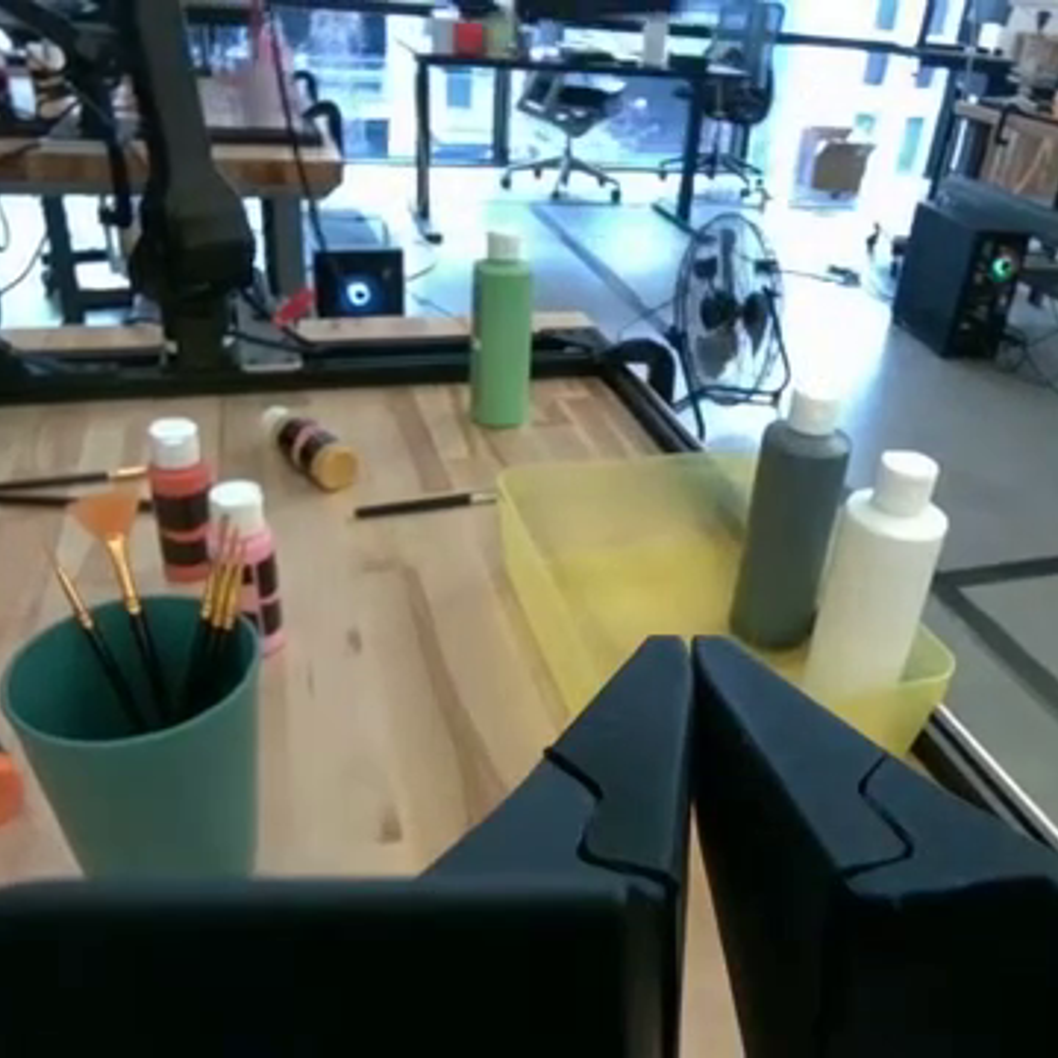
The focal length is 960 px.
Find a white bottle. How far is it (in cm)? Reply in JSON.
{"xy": [889, 542], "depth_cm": 45.0}
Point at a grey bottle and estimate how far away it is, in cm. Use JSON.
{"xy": [794, 501], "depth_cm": 52.8}
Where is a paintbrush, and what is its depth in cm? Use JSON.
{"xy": [72, 592], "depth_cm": 36.4}
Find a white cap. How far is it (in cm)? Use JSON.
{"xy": [906, 468], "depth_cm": 44.7}
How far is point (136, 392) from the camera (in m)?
0.804
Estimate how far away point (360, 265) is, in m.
2.353
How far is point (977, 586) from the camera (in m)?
2.223
